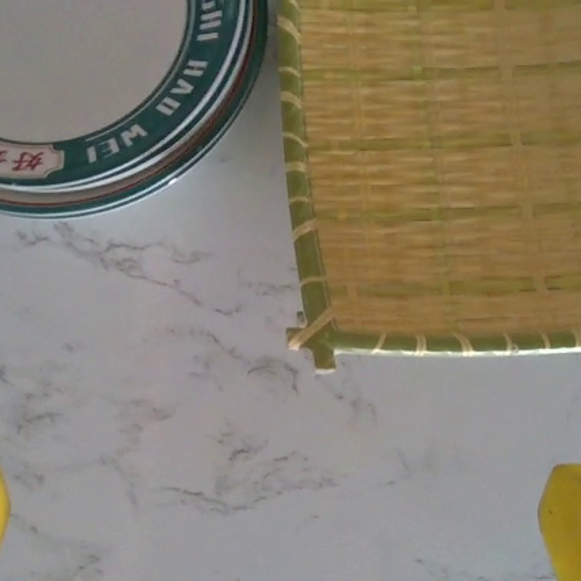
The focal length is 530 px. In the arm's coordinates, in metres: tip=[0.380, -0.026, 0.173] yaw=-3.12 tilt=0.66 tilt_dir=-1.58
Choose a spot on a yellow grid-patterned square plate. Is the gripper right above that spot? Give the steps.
Yellow grid-patterned square plate: pixel (501, 178)
Going straight down, the gripper lands at: (267, 433)
Offset right in the picture ≈ 0.109 m
Offset up in the picture ≈ 0.120 m
Picture right, in the arm's axes = (cos(yaw), sin(yaw)) = (cos(-3.12), sin(-3.12)) = (-1.000, -0.022)
Picture up, in the arm's axes = (-sin(yaw), cos(yaw)) = (0.022, -1.000)
Move = offset right × picture right + offset up × picture up = 0.109 × (-1.000, -0.022) + 0.120 × (0.022, -1.000) = (-0.106, -0.122) m
Goal = tip + move = (0.380, -0.026) + (-0.106, -0.122) = (0.274, -0.148) m
Distance to move = √((-0.106)² + (-0.122)²) = 0.162 m
Lined up (within 0.02 m)? 0.162 ≥ 0.02, so no
